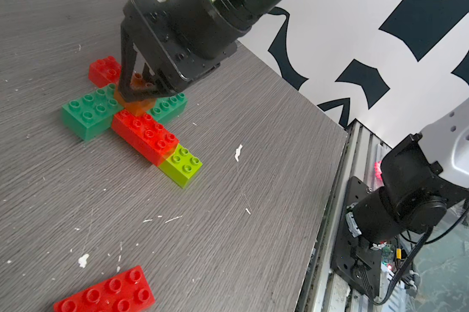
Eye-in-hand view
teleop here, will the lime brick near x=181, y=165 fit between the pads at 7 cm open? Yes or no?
yes
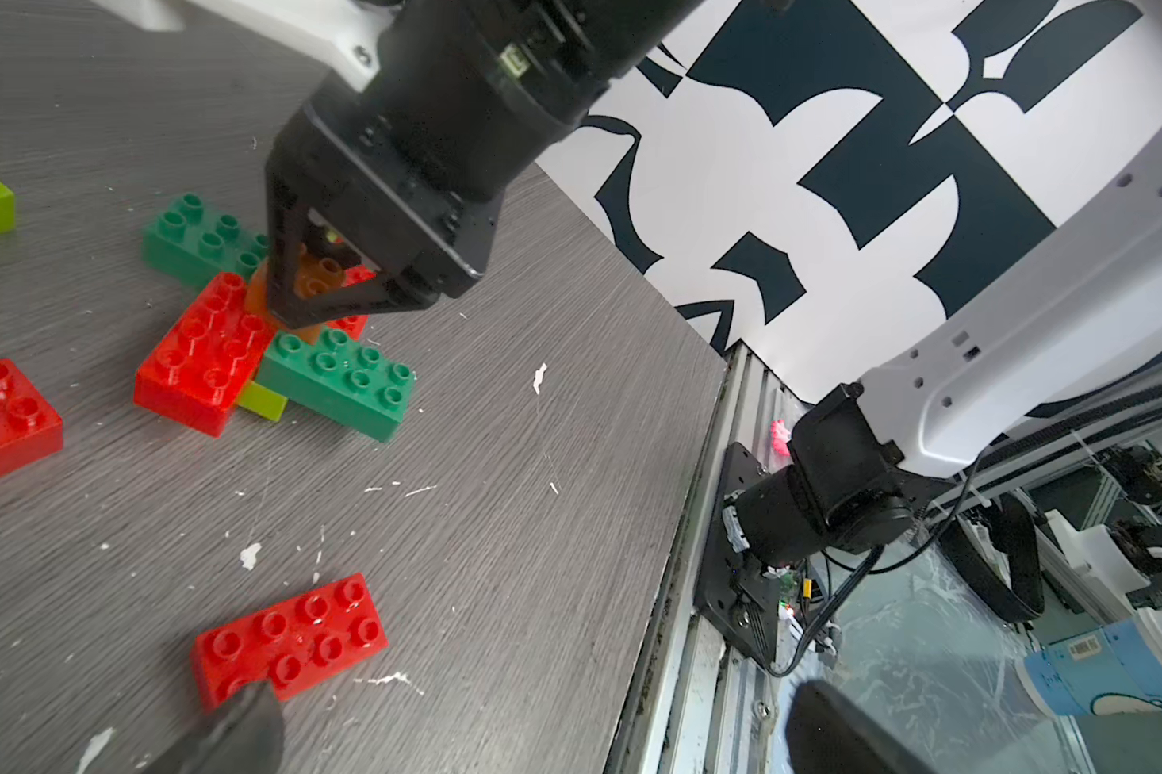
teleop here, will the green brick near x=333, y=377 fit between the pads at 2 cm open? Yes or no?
no
